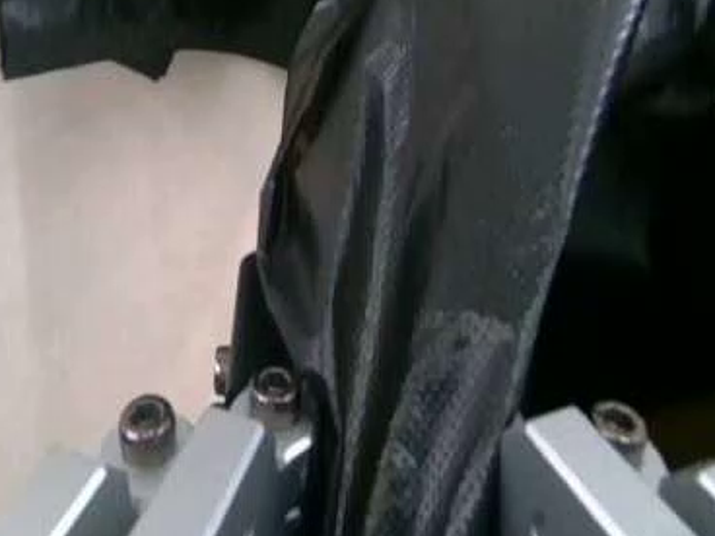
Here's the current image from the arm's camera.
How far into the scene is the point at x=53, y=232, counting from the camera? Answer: Roughly 36.9 centimeters from the viewpoint.
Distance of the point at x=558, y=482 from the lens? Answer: Estimated at 7.9 centimeters.
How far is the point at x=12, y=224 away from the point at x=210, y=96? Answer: Best guess: 13.4 centimeters.
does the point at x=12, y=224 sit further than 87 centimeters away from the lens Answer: No.
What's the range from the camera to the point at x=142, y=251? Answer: I'd estimate 40.2 centimeters.
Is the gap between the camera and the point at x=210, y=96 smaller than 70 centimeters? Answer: Yes.
